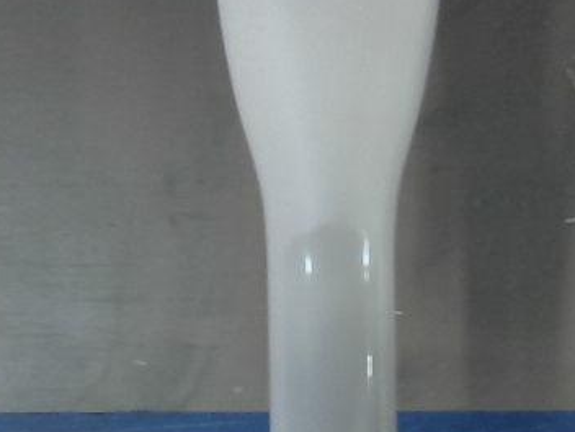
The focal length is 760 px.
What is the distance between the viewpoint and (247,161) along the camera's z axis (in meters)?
0.223

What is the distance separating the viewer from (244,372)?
0.240 meters

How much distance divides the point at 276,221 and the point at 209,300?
4.25 inches

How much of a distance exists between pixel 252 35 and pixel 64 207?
0.408 feet

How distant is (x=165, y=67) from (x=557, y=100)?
0.112 m

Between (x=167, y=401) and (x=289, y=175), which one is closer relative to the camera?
(x=289, y=175)

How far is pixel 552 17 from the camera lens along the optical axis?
0.211 m

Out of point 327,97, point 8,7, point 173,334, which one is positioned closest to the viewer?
point 327,97

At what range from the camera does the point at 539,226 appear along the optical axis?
225mm

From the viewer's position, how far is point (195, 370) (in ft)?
0.788

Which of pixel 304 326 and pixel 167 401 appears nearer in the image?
pixel 304 326

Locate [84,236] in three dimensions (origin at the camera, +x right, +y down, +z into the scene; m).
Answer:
(-0.062, 0.006, 0.231)

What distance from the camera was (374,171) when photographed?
0.126 meters

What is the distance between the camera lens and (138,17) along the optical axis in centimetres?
21.4

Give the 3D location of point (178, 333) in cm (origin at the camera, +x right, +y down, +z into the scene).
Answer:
(-3.4, 3.7, 23.7)

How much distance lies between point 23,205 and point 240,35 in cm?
12.9

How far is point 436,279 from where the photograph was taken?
230 mm

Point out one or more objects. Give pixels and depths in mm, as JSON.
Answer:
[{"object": "white brush", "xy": [327, 151], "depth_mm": 124}]
